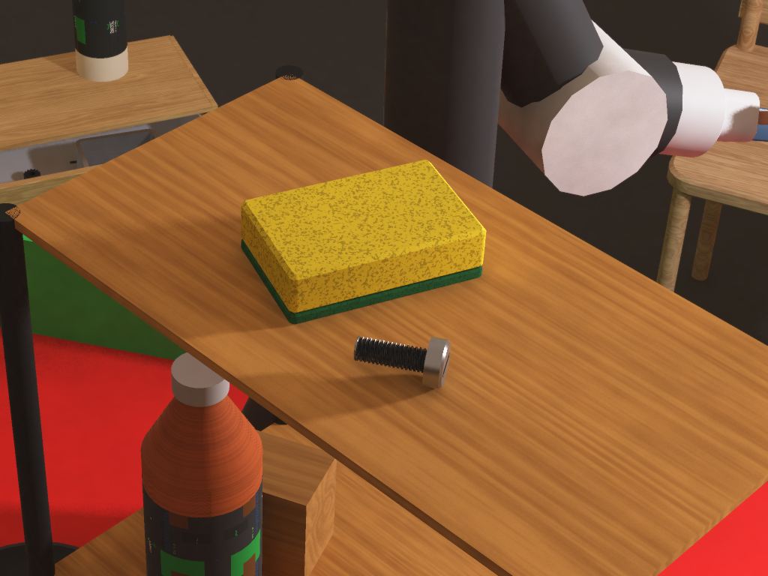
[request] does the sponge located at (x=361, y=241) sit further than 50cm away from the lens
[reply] yes
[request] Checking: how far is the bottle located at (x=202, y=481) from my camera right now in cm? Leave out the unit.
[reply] 94
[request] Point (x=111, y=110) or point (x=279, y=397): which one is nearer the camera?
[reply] point (x=279, y=397)
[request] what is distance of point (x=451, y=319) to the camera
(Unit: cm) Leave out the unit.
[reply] 85
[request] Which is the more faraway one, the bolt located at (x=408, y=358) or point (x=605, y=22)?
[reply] point (x=605, y=22)
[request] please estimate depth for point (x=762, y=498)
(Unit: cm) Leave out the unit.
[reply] 153
